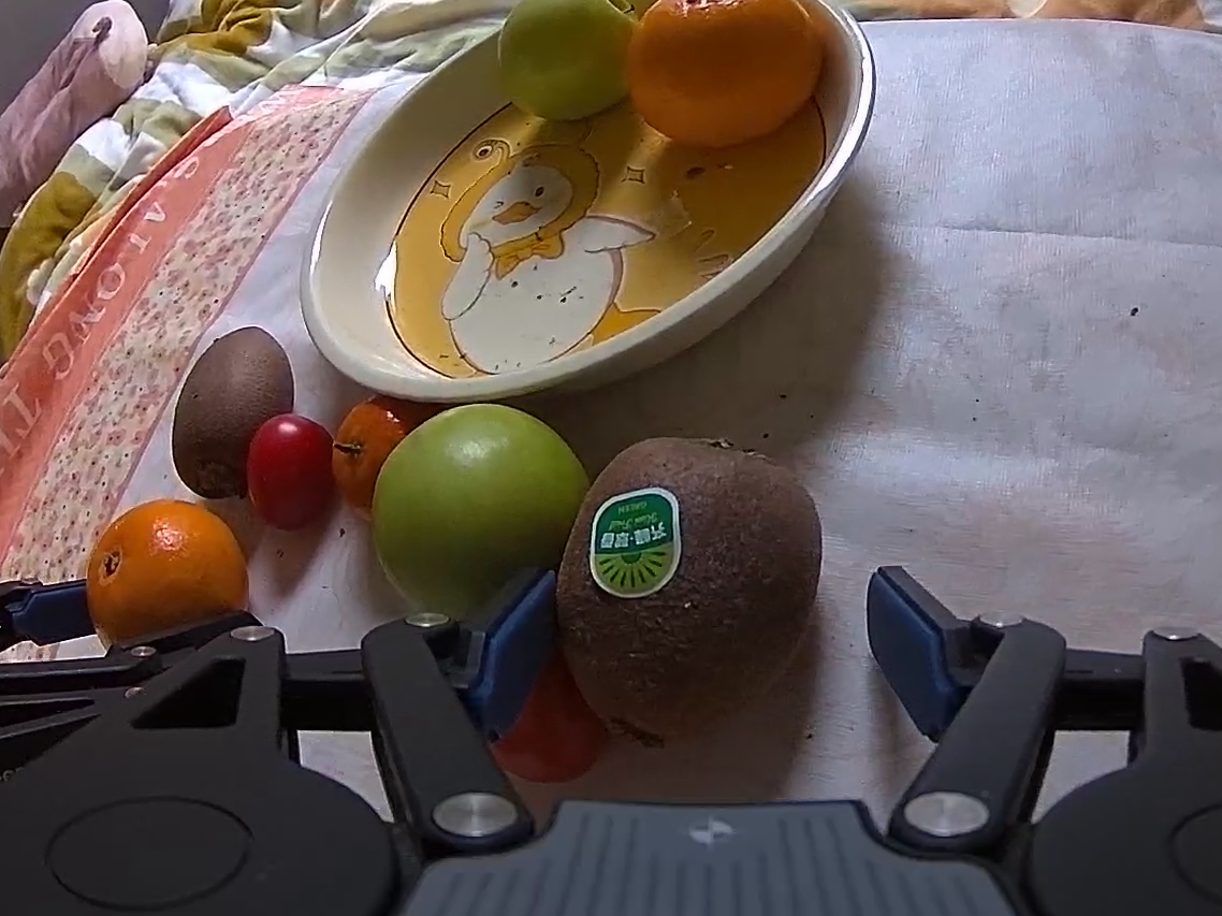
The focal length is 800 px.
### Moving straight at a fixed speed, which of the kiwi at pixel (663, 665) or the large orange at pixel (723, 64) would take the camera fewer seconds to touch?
the kiwi

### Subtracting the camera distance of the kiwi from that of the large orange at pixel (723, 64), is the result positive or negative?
positive

